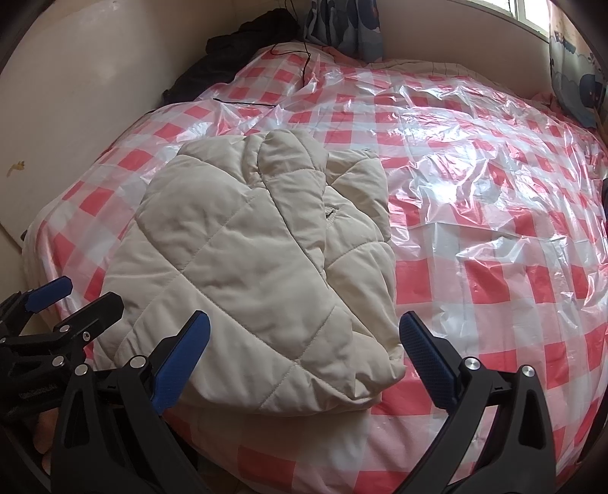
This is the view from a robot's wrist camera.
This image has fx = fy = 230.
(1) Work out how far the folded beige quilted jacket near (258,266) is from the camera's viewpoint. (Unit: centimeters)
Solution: Approximately 17.6 cm.
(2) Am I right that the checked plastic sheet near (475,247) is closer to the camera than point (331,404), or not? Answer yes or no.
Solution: no
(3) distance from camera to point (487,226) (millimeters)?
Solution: Point (487,226) sits about 264 mm away.
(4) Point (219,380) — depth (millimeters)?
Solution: Approximately 132 mm.
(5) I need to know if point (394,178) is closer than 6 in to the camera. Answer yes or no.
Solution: no
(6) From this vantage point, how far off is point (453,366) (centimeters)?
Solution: Approximately 6.2 cm.
